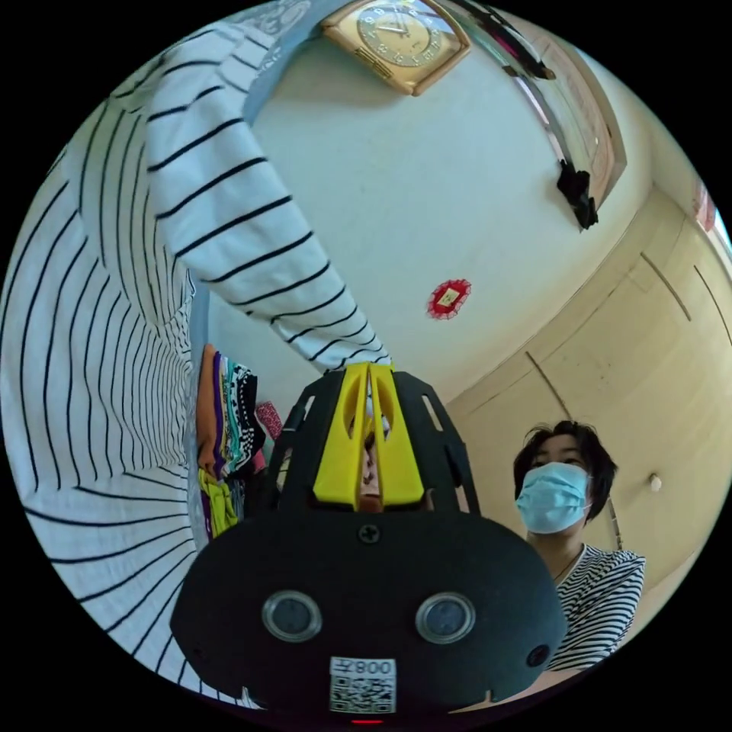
Find the depth of the spot at pixel [504, 399]. Answer in m. Number only. Answer: 3.01
what is distance of the spot at pixel [463, 309] to the camera
Answer in m. Number only. Answer: 1.47
What's the depth of the spot at pixel [502, 314] in this frame, in m? Number only. Answer: 1.75
What's the z-distance of the spot at pixel [191, 422] from the camera, in m? Number only. Answer: 0.57
Between the spot at pixel [390, 303] and the spot at pixel [510, 393], which is nearer the lens? Answer: spot at pixel [390, 303]
